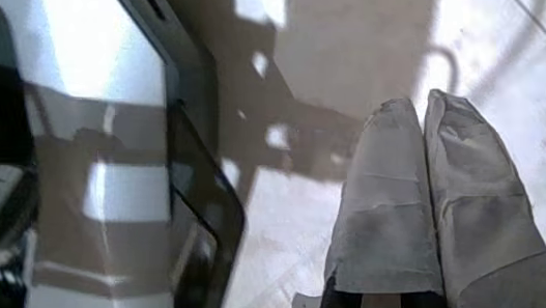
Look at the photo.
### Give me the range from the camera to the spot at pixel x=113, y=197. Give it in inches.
18.7

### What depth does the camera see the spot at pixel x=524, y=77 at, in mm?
651

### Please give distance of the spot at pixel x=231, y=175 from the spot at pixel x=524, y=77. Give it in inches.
12.9

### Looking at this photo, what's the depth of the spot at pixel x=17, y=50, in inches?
17.1

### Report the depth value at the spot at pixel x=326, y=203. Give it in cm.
74.7

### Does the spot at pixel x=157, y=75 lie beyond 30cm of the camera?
Yes

